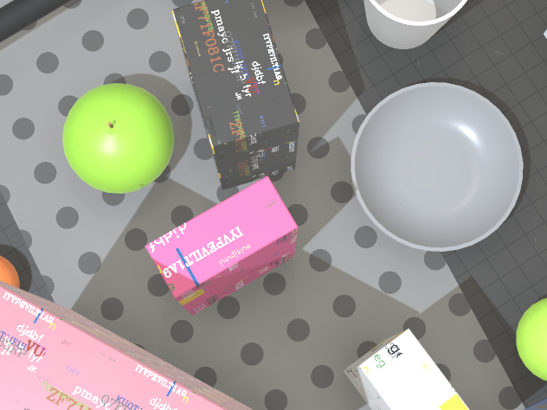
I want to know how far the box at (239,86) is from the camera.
74.7 cm
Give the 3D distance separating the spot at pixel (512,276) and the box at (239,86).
28.4 cm
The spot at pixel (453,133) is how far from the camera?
90.0 cm
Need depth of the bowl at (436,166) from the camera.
89.6 cm
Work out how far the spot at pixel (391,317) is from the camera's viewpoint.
88.0 cm
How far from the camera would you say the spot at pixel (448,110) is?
89.6 cm
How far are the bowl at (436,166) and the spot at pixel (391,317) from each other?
12.4 cm
